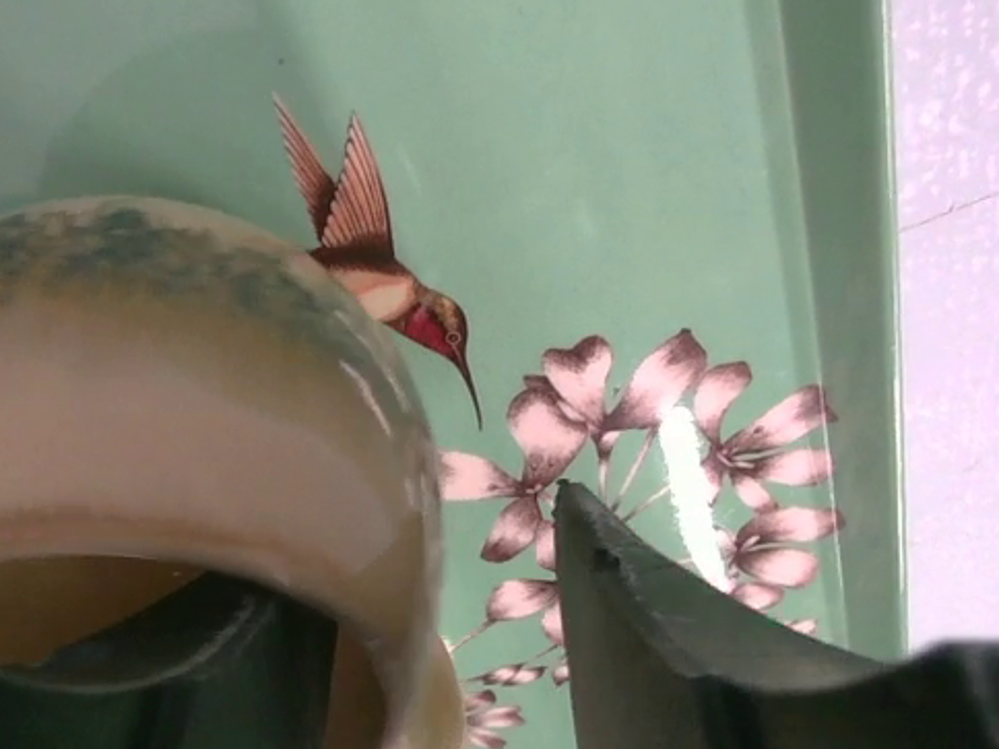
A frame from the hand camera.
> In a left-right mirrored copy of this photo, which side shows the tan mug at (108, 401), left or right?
right
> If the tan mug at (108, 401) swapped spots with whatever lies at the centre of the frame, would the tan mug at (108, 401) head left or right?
right
